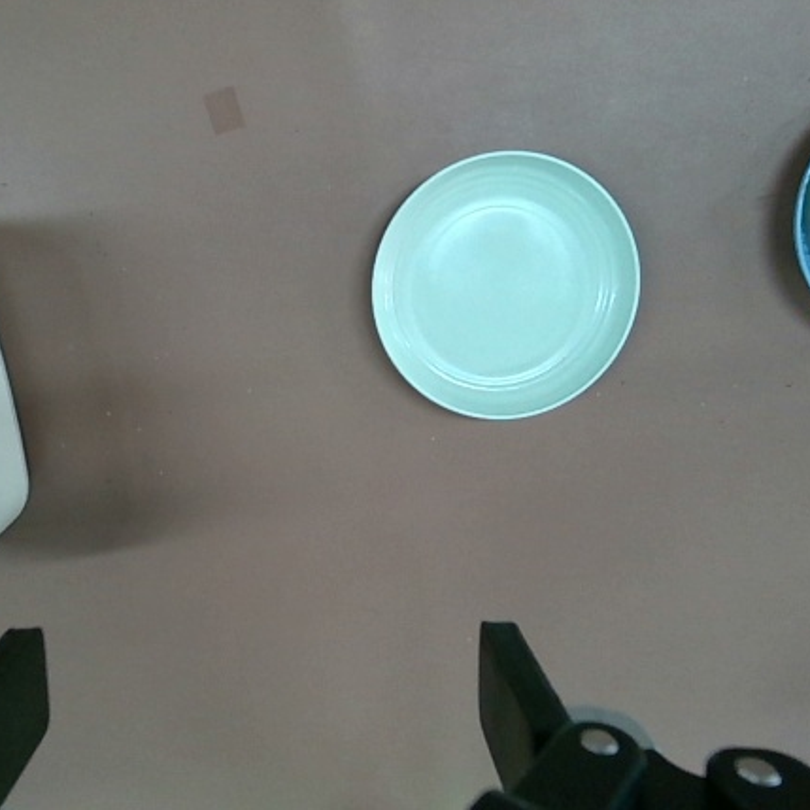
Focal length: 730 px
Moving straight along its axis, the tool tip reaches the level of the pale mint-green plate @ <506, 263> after 40.7 centimeters.
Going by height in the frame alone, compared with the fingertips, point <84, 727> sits lower.
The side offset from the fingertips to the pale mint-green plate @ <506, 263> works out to 15.8 centimeters to the right.
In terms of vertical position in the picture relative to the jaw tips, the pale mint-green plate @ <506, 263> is further up.
